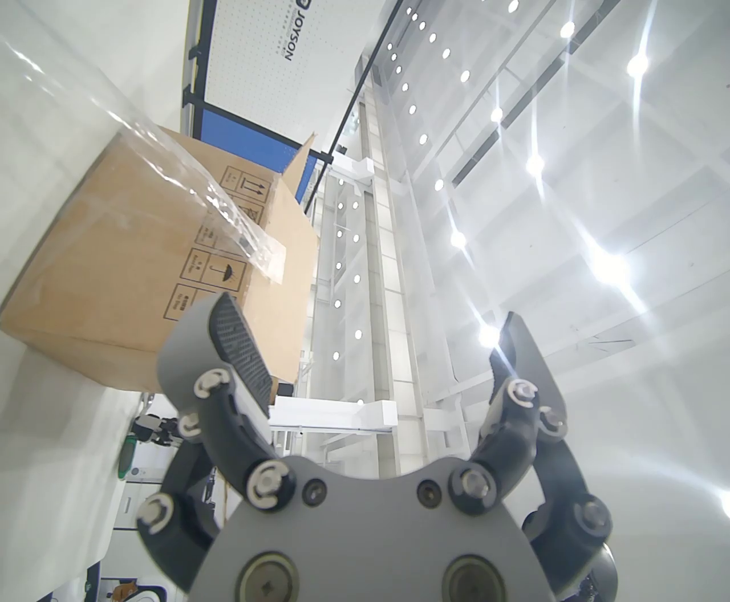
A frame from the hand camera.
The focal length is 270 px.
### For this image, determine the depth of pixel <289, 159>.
230.1 centimeters.

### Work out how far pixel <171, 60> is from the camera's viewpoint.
30.9 centimeters.

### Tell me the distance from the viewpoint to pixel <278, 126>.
209.1 centimeters.

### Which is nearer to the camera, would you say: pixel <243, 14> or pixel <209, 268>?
Pixel <209, 268>.

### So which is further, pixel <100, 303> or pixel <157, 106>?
Pixel <157, 106>.

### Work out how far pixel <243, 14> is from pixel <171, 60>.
200.6 centimeters.

